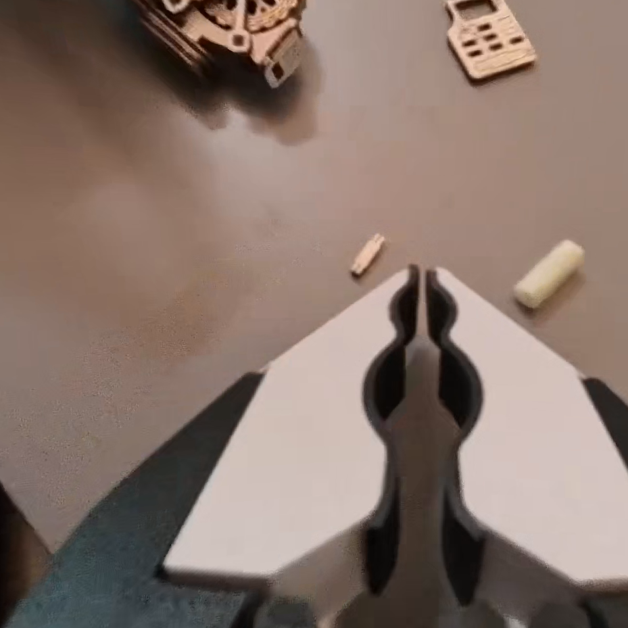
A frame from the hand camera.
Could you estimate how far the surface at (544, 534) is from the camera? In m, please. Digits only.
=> 0.064
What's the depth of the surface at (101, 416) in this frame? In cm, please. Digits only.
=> 16.2
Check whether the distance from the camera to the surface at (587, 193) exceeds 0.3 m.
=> nope
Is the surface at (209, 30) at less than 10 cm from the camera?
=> nope
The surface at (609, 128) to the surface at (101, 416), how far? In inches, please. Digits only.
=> 7.6
